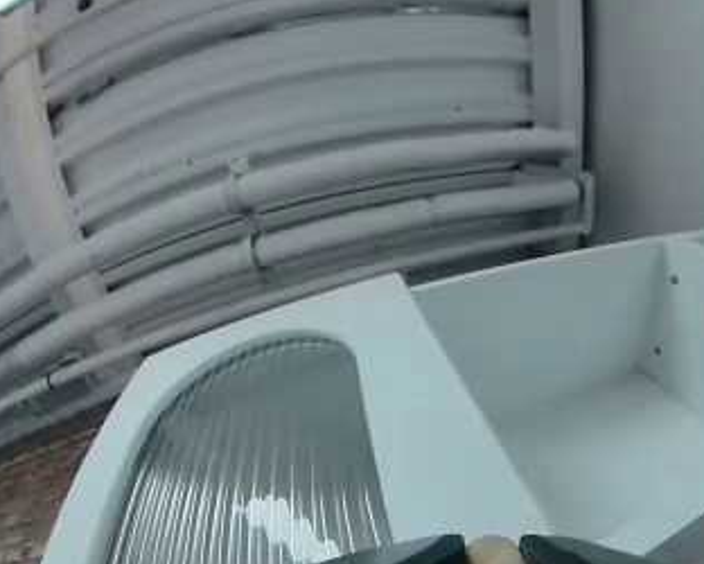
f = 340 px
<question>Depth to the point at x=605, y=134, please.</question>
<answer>I'd say 983 millimeters.</answer>
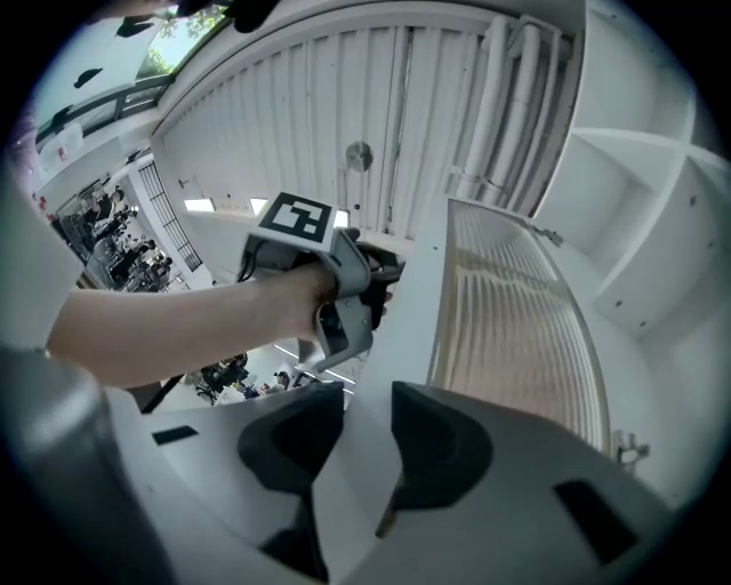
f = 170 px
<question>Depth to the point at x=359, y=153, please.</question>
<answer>I'd say 885 millimeters.</answer>
